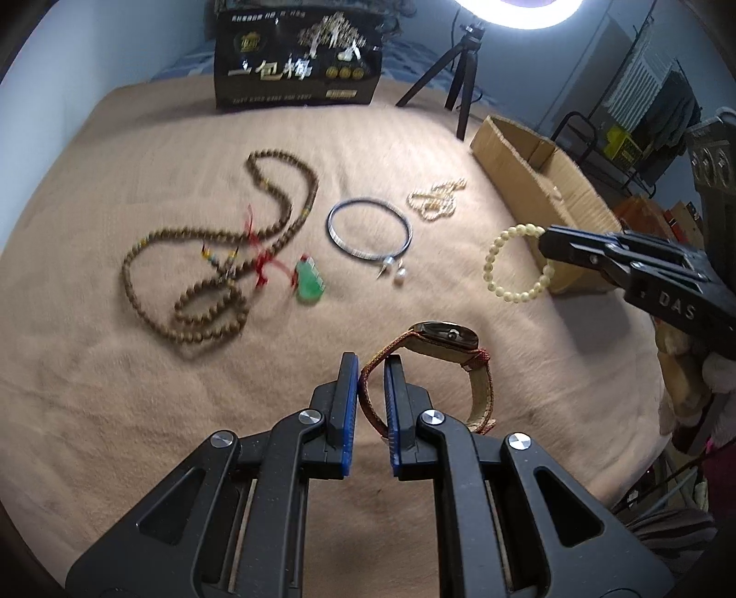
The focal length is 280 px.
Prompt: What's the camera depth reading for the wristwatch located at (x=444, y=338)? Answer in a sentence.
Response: The wristwatch located at (x=444, y=338) has a depth from the camera of 4.5 inches.

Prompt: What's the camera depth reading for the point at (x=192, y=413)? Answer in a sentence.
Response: The point at (x=192, y=413) has a depth from the camera of 5.2 inches.

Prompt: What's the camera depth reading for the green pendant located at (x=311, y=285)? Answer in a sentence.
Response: The green pendant located at (x=311, y=285) has a depth from the camera of 7.5 inches.

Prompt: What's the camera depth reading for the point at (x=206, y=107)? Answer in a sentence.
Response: The point at (x=206, y=107) has a depth from the camera of 11.5 inches.

